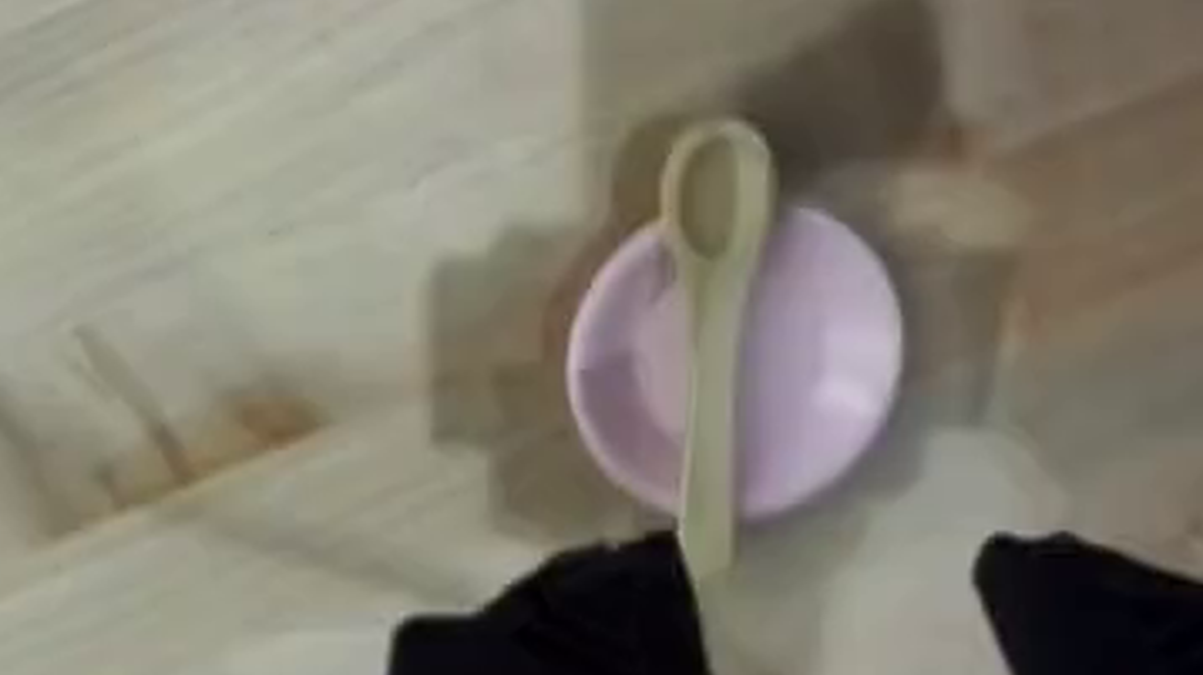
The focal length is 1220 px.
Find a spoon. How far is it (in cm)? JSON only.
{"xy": [717, 172], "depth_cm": 26.5}
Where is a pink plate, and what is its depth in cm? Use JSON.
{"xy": [821, 327], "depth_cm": 29.1}
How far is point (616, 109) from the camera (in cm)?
27.2
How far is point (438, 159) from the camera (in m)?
0.272
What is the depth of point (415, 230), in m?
0.278
